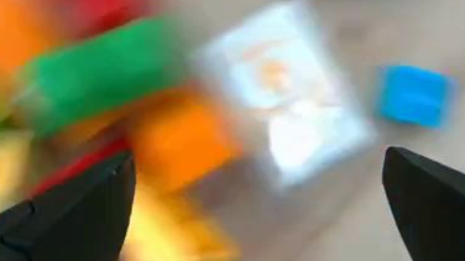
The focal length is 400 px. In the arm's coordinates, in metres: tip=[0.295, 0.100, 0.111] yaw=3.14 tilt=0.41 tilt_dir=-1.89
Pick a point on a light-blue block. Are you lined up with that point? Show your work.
Light-blue block: pixel (418, 89)
Spot straight below the gripper: (231, 145)
Offset right in the picture ≈ 0.116 m
Offset up in the picture ≈ 0.026 m
Picture right, in the arm's axes = (cos(yaw), sin(yaw)) = (cos(3.14), sin(3.14)) = (-1.000, 0.002)
Picture up, in the arm's axes = (-sin(yaw), cos(yaw)) = (-0.002, -1.000)
Move = offset right · picture right + offset up · picture up = 0.116 · (-1.000, 0.002) + 0.026 · (-0.002, -1.000) = (-0.116, -0.026) m
Goal = tip + move = (0.295, 0.100) + (-0.116, -0.026) = (0.179, 0.074) m
Distance to move = √((-0.116)² + (-0.026)²) = 0.119 m
Lined up (within 0.02 m)? 0.119 ≥ 0.02, so no
